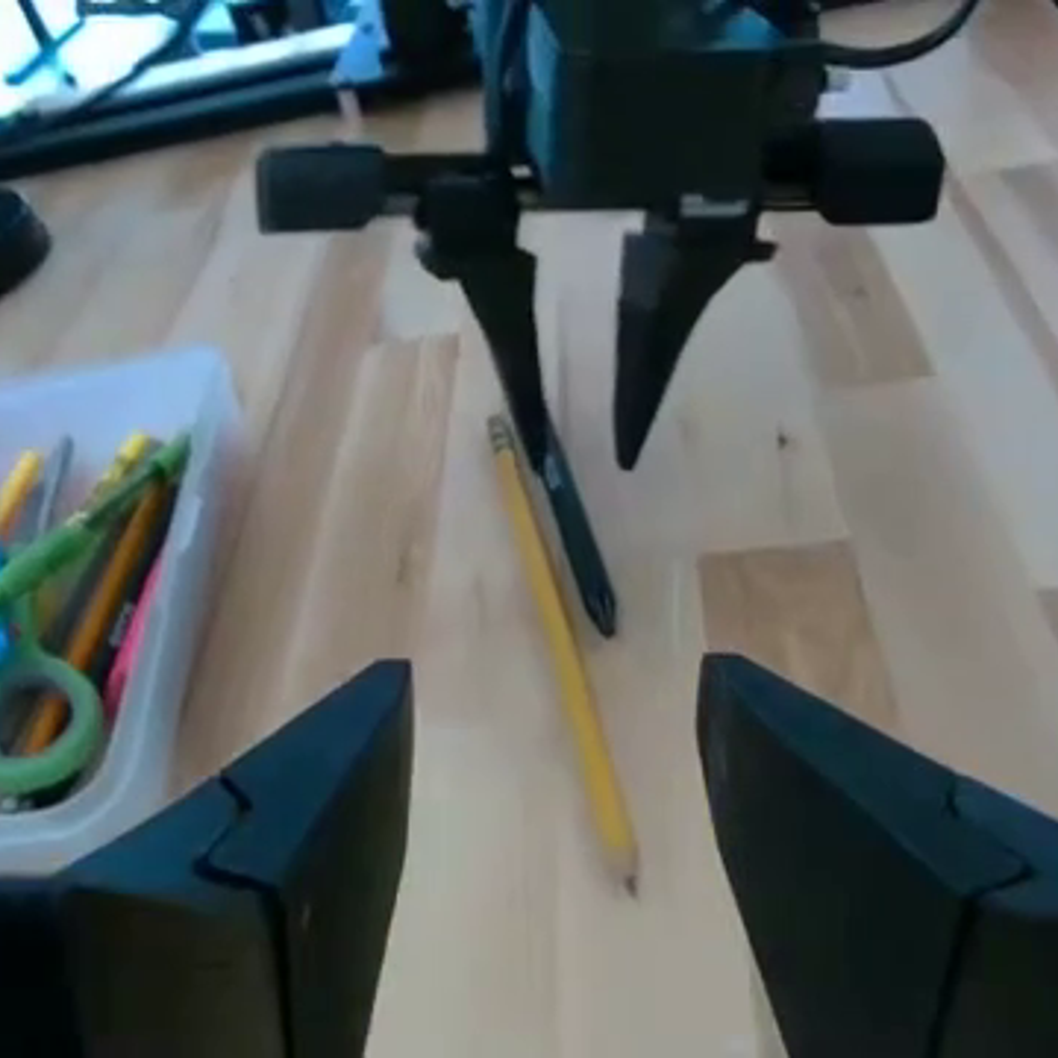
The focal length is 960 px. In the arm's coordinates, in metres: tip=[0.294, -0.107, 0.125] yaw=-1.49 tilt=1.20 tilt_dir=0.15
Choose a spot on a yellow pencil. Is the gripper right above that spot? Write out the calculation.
Yellow pencil: at (568, 665)
Spot straight below the gripper: below the image
Gap right in the image: about -0.006 m
Gap up in the image: about 0.116 m
Image right, in the arm's axes = (cos(yaw), sin(yaw)) = (cos(-1.49), sin(-1.49)) = (0.081, -0.997)
Image up, in the arm's axes = (-sin(yaw), cos(yaw)) = (0.997, 0.081)
Move = gap right * image right + gap up * image up = -0.006 * (0.081, -0.997) + 0.116 * (0.997, 0.081) = (0.115, 0.015) m
Target = tip + move = (0.294, -0.107) + (0.115, 0.015) = (0.409, -0.092) m
Distance to move = sqrt(0.115^2 + 0.015^2) = 0.116 m
Lined up (within 0.02 m)? 0.116 >= 0.02, so no
